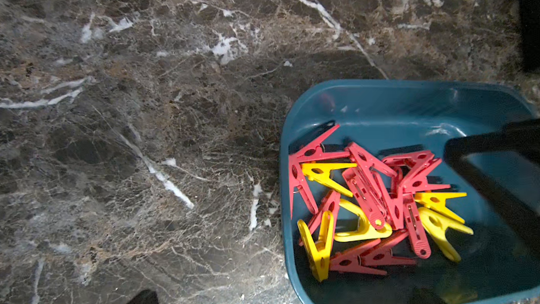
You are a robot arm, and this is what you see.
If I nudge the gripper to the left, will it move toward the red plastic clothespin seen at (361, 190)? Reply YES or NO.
NO.
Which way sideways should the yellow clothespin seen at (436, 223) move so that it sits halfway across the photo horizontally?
Left.
